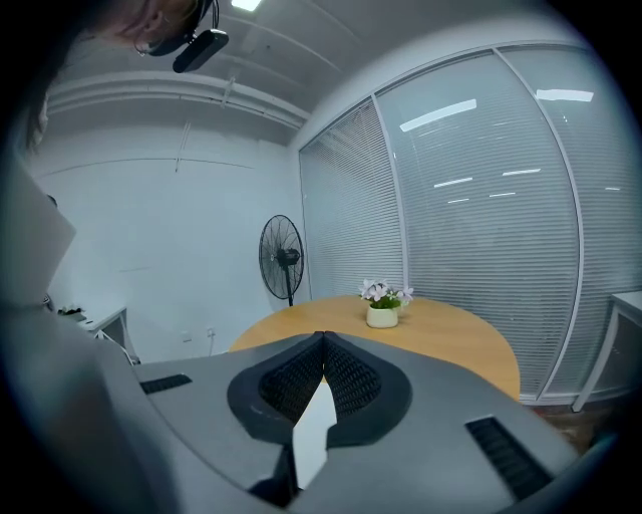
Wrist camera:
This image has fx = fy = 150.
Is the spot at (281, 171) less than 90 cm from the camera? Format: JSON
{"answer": false}
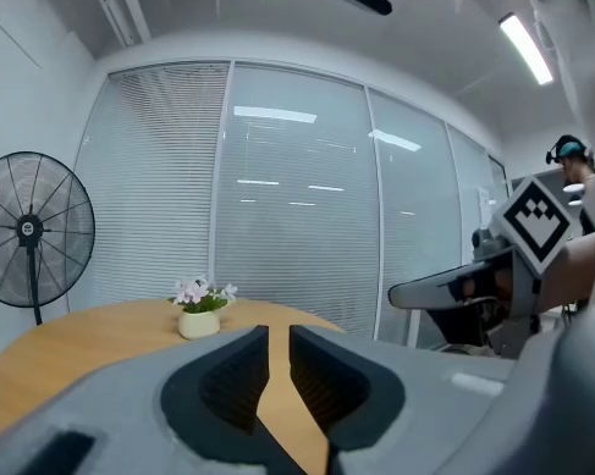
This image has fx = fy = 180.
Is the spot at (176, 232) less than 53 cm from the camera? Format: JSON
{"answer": false}
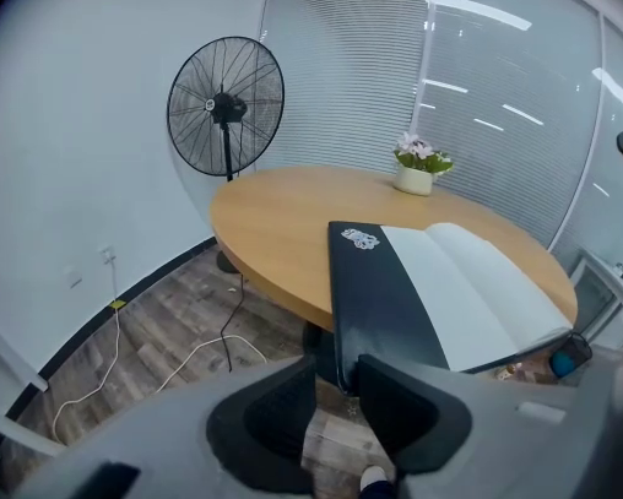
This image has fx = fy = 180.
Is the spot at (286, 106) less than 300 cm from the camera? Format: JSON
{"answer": true}
